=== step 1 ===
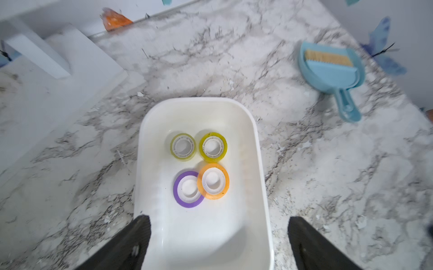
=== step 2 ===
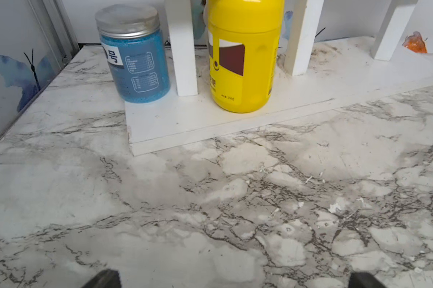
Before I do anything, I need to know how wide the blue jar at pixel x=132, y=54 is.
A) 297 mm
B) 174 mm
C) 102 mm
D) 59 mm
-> D)
